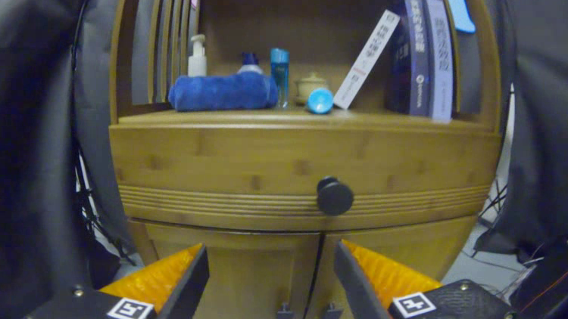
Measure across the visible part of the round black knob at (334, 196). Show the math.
Physical size: about 3.6 cm
Edges: (316, 196), (354, 196)
Size in pixels = 354 - 316 = 38 px
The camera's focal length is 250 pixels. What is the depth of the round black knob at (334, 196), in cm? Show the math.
Depth = focal length * physical size / size in pixels = 250 * 3.6 / 38 = 23.7 cm
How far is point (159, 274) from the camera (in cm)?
9.9
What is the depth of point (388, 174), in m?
0.239
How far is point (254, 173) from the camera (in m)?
0.243
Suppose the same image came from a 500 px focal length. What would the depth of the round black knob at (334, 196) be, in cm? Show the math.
Depth = focal length * physical size / size in pixels = 500 * 3.6 / 38 = 47.4 cm
